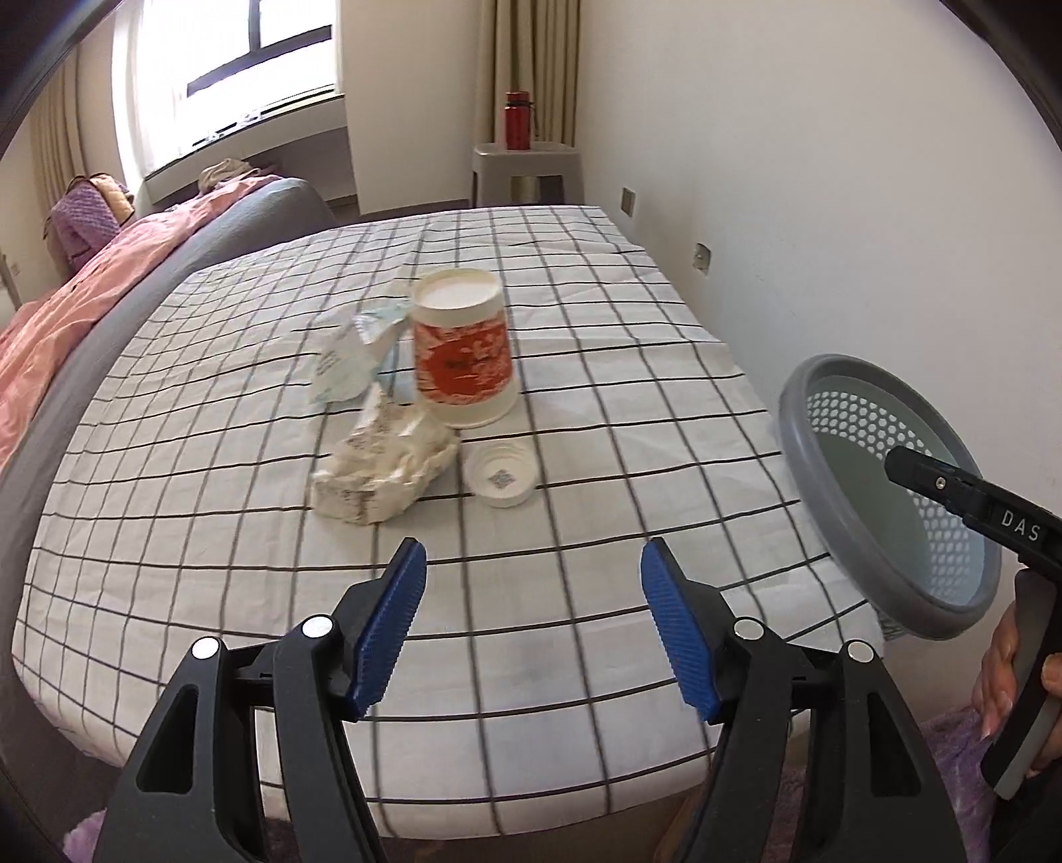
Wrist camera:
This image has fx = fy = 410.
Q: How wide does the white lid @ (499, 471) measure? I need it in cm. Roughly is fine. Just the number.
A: 4
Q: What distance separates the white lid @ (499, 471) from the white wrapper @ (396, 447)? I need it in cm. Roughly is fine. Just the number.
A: 6
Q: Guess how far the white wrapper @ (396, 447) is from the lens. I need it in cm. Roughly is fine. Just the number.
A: 19
